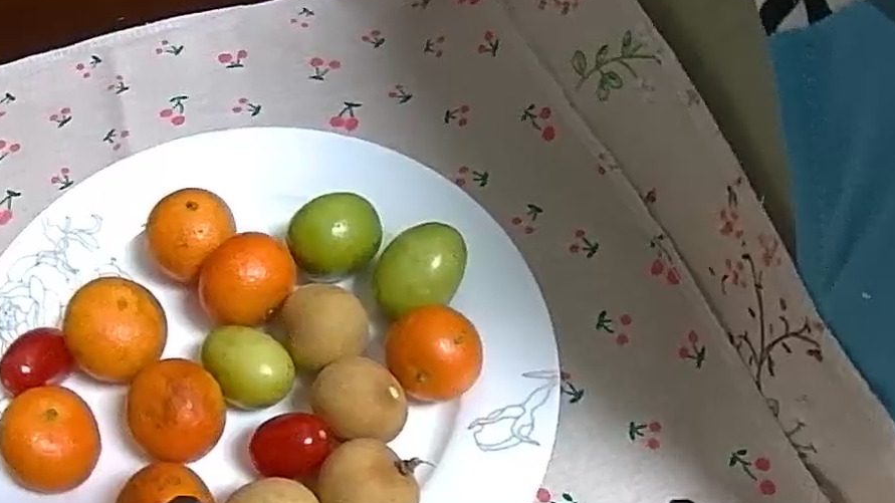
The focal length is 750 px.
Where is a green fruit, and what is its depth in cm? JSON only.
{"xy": [423, 266], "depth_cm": 23.9}
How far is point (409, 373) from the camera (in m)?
0.223
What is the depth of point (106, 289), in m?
0.221
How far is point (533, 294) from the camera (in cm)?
25.4
